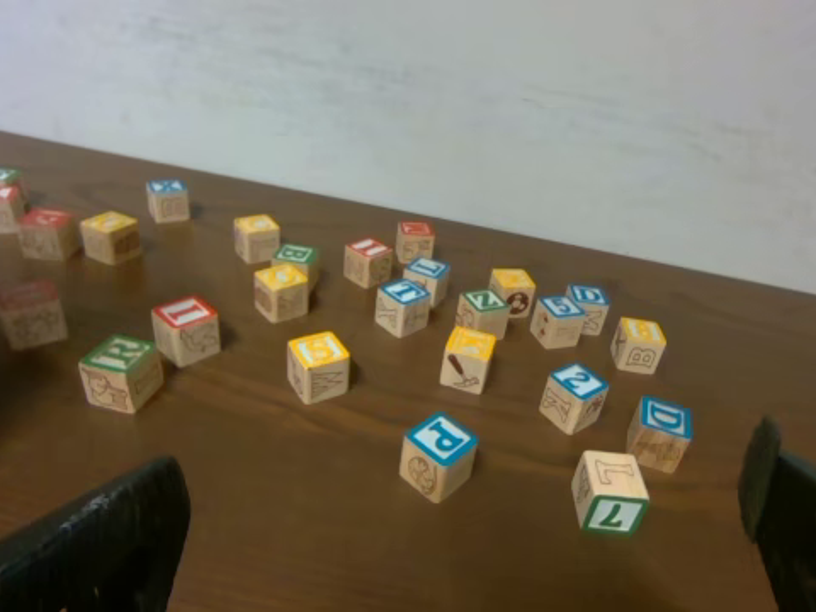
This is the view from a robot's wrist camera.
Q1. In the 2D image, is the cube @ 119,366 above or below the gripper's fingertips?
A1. above

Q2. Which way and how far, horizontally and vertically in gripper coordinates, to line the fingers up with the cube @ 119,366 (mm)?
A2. 190 mm left and 86 mm down

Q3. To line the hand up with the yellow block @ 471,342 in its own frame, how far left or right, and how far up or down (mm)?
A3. 6 mm right and 109 mm down

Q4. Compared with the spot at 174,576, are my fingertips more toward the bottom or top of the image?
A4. top

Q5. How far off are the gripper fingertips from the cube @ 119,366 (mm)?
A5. 281 mm

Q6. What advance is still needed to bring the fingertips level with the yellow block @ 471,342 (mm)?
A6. 259 mm

